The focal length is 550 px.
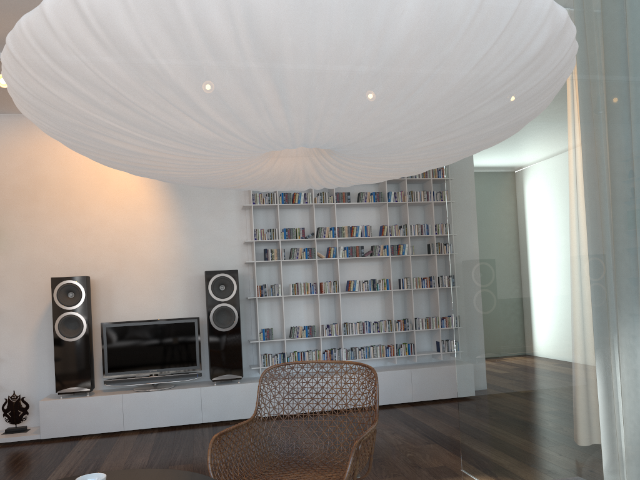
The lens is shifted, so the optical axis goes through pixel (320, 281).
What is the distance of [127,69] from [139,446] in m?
3.68

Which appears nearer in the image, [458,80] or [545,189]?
[458,80]

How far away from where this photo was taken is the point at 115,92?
1102 mm

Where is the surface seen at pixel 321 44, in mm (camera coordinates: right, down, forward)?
(3, -413, 964)

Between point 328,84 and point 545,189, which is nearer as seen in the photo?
point 328,84

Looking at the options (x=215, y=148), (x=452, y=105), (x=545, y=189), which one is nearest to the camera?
(x=452, y=105)

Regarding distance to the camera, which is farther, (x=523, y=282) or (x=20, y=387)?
(x=20, y=387)

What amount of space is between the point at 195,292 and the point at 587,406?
3704 mm

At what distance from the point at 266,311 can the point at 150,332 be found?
1.07 m

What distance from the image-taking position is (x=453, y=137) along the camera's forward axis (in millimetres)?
1400

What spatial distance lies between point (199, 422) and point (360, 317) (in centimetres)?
180

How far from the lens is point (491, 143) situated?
1.59 m

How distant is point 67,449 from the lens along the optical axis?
4.21 metres

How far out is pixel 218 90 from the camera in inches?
41.9

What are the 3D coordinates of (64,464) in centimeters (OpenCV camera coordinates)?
(-176, 126, 381)

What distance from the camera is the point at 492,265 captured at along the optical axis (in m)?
2.80

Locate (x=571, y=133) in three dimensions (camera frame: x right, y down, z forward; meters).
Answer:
(0.99, -0.58, 2.17)

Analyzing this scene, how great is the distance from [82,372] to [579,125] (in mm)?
4083

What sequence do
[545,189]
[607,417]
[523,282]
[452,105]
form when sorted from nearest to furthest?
[452,105], [607,417], [545,189], [523,282]

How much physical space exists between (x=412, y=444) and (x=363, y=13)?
3358 mm

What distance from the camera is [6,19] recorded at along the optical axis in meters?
3.25

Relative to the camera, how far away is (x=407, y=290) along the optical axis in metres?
5.45

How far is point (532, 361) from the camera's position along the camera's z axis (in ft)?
8.21
